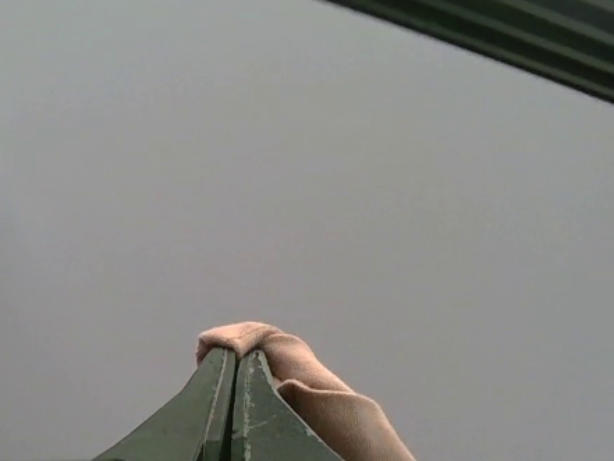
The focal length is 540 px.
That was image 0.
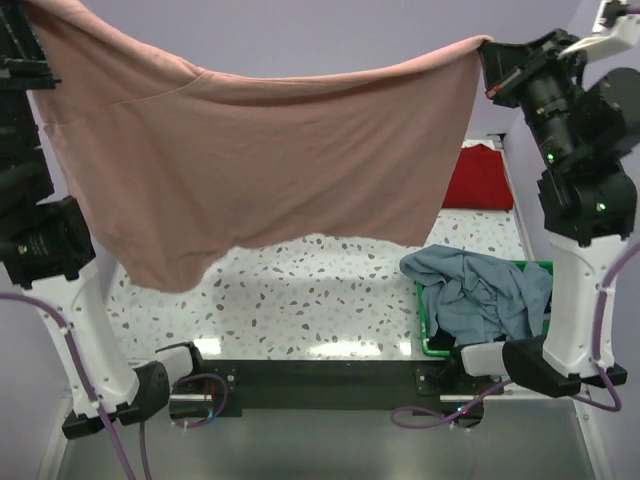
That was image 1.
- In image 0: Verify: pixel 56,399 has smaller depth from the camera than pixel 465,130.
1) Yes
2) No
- 1
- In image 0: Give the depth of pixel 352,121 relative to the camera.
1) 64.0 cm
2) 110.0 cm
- 1
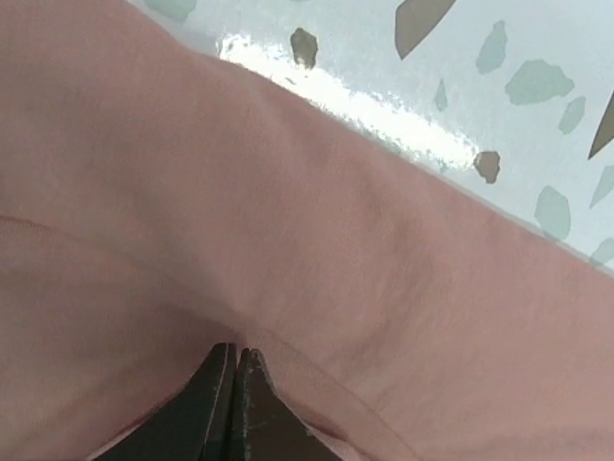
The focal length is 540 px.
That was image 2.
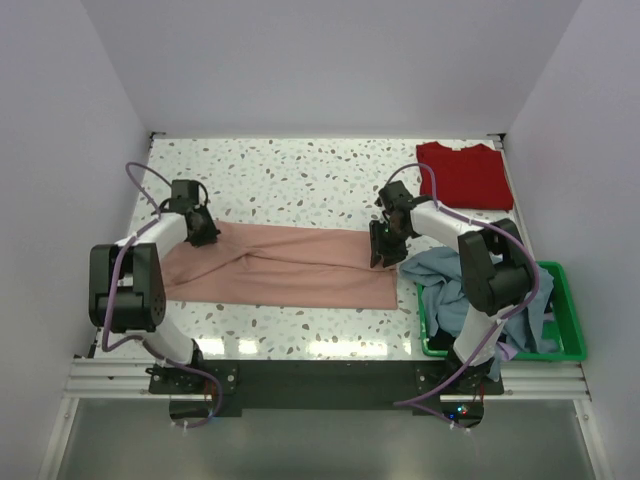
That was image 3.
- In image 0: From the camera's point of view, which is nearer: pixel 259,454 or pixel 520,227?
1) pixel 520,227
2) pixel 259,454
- 2
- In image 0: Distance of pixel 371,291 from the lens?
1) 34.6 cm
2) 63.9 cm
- 2
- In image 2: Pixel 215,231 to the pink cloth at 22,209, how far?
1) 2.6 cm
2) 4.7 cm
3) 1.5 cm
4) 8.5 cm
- 2
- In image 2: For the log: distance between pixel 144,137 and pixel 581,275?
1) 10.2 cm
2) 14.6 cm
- 2
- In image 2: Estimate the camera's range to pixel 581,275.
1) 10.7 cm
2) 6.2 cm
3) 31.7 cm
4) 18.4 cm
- 4
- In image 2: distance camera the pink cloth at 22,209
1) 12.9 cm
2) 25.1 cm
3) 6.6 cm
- 1
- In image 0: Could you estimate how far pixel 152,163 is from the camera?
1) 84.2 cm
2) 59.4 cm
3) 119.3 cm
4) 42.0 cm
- 2
